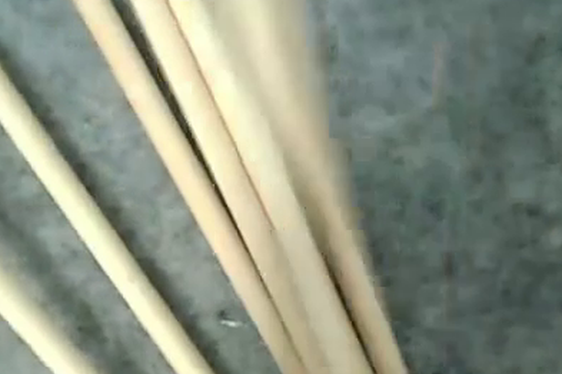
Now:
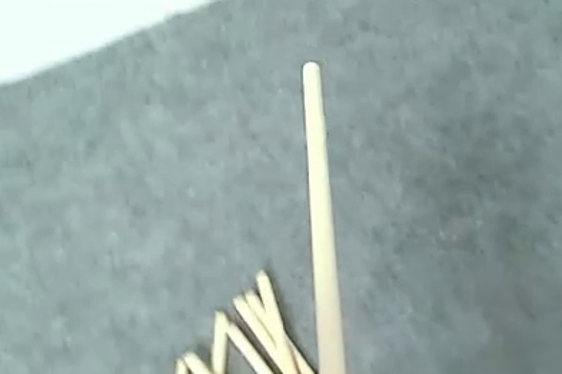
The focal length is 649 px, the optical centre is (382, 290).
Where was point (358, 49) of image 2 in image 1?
out of view
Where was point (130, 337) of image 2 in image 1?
out of view
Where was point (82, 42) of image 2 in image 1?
out of view
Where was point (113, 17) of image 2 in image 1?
out of view
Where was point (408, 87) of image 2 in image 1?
out of view
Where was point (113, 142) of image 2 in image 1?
out of view
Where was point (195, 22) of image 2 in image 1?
out of view
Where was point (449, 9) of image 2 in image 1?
out of view
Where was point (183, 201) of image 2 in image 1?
out of view
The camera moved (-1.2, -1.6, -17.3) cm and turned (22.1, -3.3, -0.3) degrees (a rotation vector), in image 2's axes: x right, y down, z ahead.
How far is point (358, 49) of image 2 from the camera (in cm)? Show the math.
Match in image 1: out of view, so can't triangulate
Depth ≈ 30.1 cm
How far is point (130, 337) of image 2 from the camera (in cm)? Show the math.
Match in image 1: out of view, so can't triangulate
Depth ≈ 28.3 cm
